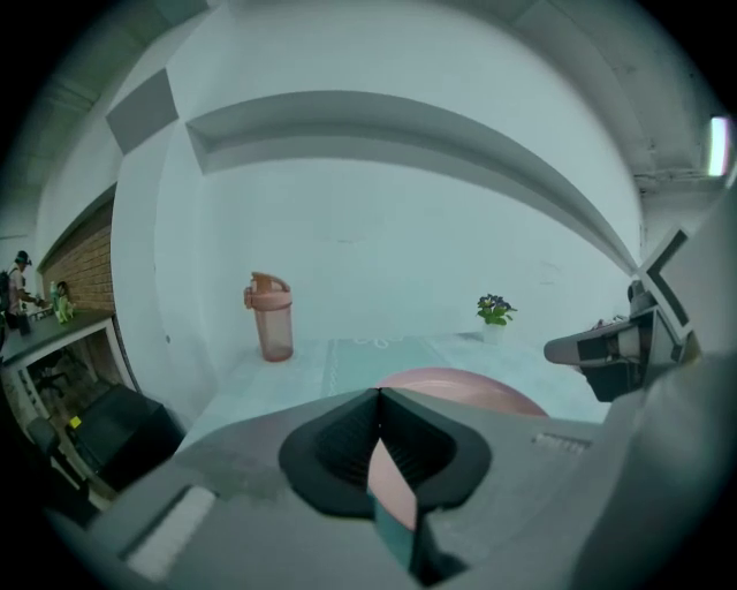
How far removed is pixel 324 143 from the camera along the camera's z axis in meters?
0.472

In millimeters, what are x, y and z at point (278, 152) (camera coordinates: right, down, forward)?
(-334, -510, 455)

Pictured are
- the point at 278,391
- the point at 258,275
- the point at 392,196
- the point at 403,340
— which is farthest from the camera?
the point at 392,196

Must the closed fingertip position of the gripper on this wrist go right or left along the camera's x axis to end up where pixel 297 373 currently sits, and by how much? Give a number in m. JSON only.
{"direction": "left", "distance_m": 0.156}

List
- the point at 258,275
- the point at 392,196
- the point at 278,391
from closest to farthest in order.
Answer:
the point at 278,391 → the point at 258,275 → the point at 392,196

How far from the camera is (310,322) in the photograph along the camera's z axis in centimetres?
57.9

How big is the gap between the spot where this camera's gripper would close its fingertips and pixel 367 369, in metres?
0.254

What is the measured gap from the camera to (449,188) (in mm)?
561

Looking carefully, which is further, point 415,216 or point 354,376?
point 415,216

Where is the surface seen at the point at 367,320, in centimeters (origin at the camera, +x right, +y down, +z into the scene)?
(-2.0, 8.0, 60.7)

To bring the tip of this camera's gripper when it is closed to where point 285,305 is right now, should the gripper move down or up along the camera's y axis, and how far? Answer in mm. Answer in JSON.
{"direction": "up", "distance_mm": 38}

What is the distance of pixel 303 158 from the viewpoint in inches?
18.68

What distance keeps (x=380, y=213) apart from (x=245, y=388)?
59.3cm

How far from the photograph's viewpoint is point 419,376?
25.8 cm

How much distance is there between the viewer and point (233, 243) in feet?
1.617

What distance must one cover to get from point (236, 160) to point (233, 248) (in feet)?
1.096

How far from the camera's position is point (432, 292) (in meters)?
0.622

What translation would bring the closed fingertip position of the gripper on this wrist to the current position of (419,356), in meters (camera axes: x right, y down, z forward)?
(0.103, 0.088, 0.290)

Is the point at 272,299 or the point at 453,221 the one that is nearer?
the point at 272,299

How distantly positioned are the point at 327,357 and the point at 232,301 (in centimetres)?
45.1

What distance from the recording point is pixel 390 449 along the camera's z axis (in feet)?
0.290

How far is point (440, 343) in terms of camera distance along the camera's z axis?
1.540 feet

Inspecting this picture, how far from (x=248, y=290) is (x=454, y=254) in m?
0.649

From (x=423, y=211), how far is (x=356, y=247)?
27.1cm

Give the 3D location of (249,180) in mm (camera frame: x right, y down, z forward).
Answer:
(-434, -413, 460)

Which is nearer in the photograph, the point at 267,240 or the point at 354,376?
the point at 354,376

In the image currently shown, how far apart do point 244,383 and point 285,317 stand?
14.9 centimetres
